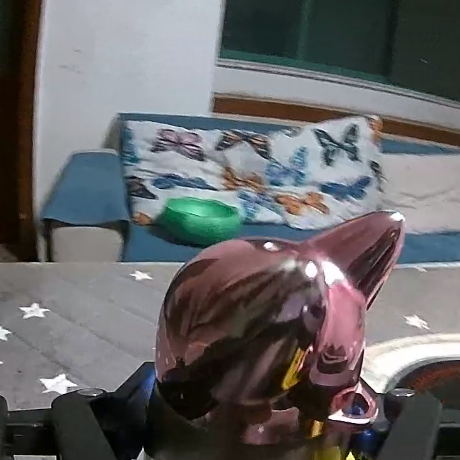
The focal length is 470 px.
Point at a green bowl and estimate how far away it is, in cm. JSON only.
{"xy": [204, 223], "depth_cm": 141.2}
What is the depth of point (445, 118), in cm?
280.6
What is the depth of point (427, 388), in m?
0.38
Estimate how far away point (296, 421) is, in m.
0.09
